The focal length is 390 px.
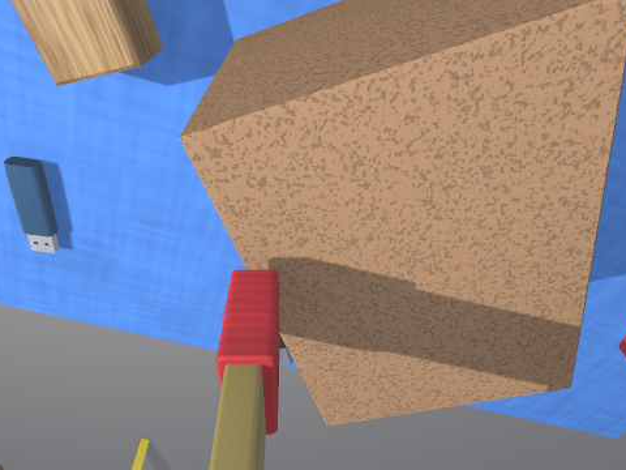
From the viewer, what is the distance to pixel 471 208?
0.268 feet

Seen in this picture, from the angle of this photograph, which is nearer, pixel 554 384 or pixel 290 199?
pixel 290 199

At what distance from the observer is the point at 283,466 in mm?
2196

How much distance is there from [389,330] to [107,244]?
16.2 centimetres

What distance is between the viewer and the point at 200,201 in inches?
7.36

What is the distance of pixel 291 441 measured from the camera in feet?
6.664

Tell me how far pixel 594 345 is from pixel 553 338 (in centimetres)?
20.0

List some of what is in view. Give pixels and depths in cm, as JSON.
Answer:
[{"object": "box", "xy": [420, 189], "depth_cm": 7.9}, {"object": "cube", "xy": [89, 35], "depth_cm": 11.6}, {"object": "USB stick", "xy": [33, 203], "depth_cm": 17.3}]

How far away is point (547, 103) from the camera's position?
0.229 ft

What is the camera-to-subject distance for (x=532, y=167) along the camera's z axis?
0.252 feet

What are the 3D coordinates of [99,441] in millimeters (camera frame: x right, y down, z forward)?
(-1122, 1084, 1982)

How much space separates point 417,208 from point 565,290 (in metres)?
0.045

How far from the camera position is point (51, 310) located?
226mm

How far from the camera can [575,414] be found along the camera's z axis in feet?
1.032

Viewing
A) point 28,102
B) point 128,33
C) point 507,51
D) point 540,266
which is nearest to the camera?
point 507,51

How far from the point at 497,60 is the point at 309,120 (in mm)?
31

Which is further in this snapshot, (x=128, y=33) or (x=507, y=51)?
(x=128, y=33)

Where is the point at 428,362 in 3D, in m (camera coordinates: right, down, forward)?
(0.032, 0.035, 0.112)
